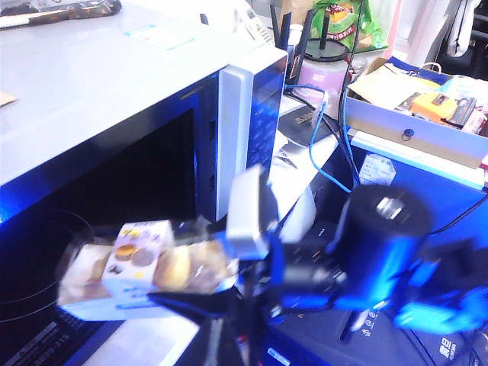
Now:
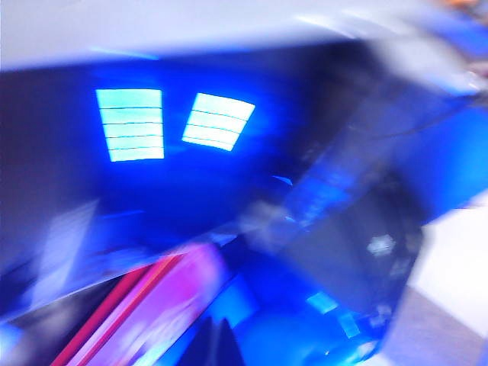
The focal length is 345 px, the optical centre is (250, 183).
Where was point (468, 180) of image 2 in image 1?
out of view
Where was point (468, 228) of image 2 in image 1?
out of view
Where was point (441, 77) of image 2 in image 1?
[458, 174]
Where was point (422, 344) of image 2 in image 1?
out of view
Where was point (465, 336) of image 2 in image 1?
out of view
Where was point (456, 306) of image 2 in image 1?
out of view
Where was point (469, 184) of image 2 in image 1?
out of view
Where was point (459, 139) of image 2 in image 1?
out of view
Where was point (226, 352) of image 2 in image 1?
on the gripper
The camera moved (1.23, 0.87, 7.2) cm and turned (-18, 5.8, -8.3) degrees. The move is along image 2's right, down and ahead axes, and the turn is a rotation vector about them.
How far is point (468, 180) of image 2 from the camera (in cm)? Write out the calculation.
Match in image 1: out of view, so can't triangulate
Depth ≈ 73.2 cm
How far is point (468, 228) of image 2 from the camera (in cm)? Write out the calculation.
Match in image 1: out of view, so can't triangulate
Depth ≈ 91.0 cm
